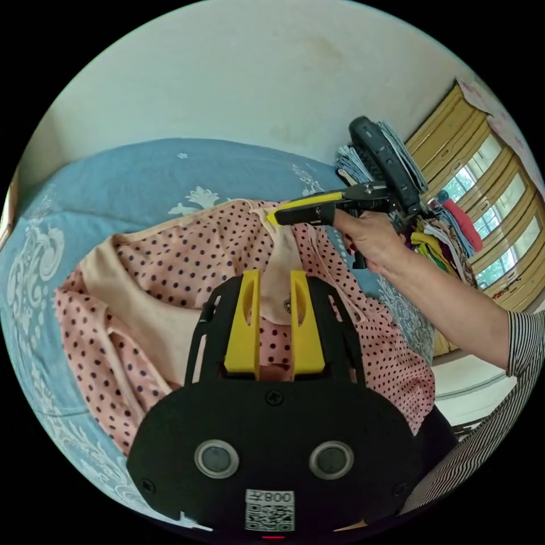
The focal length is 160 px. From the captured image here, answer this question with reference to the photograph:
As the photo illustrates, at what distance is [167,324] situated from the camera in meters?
0.13

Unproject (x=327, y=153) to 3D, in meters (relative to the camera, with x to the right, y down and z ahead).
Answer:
(0.257, -0.597, 0.606)

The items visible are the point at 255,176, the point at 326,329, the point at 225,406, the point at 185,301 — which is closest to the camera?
the point at 225,406

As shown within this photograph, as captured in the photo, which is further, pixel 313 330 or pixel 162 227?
pixel 162 227

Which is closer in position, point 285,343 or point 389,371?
point 285,343

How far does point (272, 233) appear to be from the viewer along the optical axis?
245mm

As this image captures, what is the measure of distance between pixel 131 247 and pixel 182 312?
10.7 centimetres

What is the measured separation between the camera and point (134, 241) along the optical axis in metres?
0.15

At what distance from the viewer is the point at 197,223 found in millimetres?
194

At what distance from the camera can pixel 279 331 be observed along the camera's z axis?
0.581ft

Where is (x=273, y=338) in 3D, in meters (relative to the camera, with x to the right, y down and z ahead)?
(-0.001, 0.067, 0.171)

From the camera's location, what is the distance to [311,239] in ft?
0.90

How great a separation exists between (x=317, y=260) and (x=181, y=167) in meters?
0.31

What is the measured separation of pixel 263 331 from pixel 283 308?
4.0 centimetres

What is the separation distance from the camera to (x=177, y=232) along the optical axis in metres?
0.17

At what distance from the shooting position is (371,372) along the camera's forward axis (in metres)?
0.20

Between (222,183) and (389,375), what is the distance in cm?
46.9

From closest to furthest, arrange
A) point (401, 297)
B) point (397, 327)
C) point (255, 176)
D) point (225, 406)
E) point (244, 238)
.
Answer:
1. point (225, 406)
2. point (244, 238)
3. point (397, 327)
4. point (255, 176)
5. point (401, 297)

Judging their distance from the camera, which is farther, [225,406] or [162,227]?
[162,227]

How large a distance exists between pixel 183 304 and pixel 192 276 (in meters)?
0.03

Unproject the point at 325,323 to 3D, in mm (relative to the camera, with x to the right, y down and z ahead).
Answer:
(27, 24, 79)

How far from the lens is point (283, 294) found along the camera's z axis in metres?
0.20

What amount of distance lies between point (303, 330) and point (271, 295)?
11.7cm
